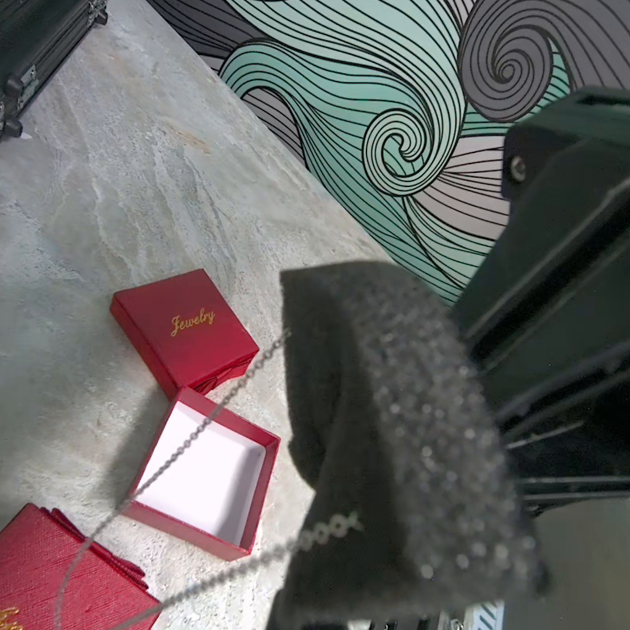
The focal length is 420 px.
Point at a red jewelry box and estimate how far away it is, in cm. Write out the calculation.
Position in the image: (182, 327)
Endpoints: (152, 282), (220, 383)
Apparent size = sqrt((220 - 152)^2 + (383 - 282)^2) = 122 px
Physical size: about 9.2 cm
Distance = focal length * physical size / apparent size = 420 * 9.2 / 122 = 31.7 cm
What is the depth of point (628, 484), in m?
0.108
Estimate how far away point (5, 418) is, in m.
0.247
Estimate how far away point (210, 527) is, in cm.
28.2
